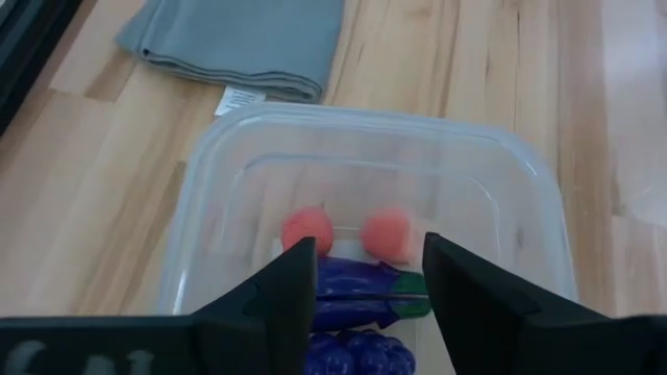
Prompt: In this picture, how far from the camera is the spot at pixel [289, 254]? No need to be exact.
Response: 9 centimeters.

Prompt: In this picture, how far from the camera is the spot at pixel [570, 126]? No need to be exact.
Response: 22 centimeters.

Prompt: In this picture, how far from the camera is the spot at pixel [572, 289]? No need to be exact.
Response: 11 centimeters.

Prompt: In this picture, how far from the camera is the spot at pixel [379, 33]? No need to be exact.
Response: 23 centimeters.

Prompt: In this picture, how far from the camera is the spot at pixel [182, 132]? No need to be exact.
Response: 20 centimeters.

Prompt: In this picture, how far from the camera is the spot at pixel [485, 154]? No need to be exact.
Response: 12 centimeters.

